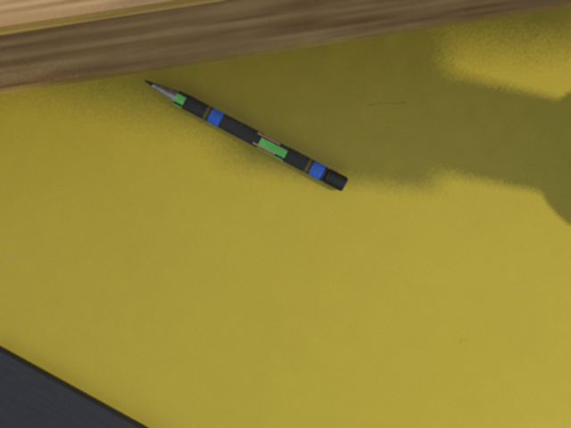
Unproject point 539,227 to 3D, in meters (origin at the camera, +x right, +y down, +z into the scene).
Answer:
(0.143, 0.008, 0.871)

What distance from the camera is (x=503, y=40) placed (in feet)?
2.881

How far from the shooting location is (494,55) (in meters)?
0.878

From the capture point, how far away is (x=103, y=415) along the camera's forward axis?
0.850 metres

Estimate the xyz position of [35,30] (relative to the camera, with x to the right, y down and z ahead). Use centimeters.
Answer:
(-13.9, -10.2, 86.0)

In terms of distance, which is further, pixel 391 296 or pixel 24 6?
pixel 391 296

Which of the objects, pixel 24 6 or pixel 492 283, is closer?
pixel 24 6

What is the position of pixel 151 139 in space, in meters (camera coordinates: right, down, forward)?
(-0.076, -0.042, 0.873)

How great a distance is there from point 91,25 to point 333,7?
135 millimetres

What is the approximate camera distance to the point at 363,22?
861 mm

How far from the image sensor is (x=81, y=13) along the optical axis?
70.1 centimetres

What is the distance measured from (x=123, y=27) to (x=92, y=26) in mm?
17

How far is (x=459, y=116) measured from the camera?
875 mm

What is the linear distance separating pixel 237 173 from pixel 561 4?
0.671ft

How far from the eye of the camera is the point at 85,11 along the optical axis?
70.1 cm

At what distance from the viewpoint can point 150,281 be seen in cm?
86.8

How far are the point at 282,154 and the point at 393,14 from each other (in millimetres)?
99

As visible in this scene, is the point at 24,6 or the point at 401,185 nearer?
the point at 24,6

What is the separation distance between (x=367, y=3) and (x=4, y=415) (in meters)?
0.303

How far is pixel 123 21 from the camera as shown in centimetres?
86.0
